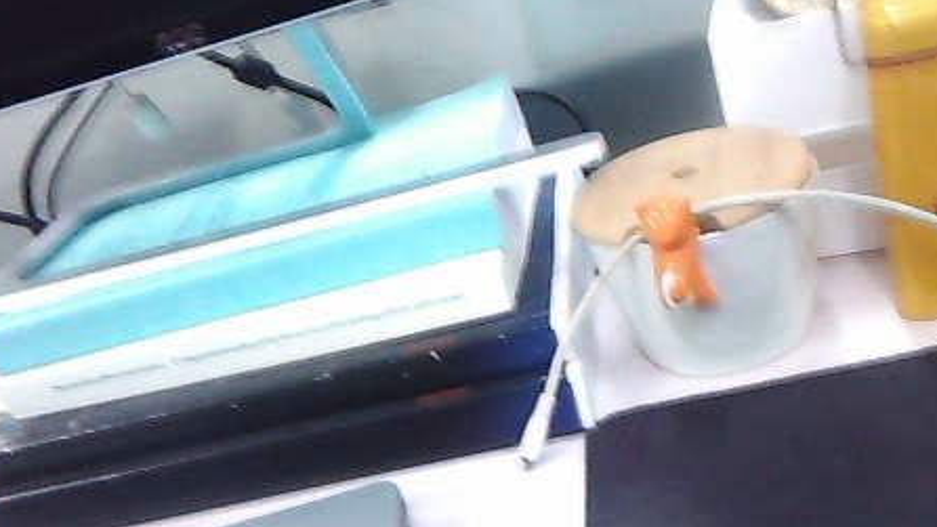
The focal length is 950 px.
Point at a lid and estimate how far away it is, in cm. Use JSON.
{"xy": [704, 164], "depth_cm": 41.3}
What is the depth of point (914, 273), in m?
0.398
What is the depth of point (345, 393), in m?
0.421
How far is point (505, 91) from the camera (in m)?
0.550
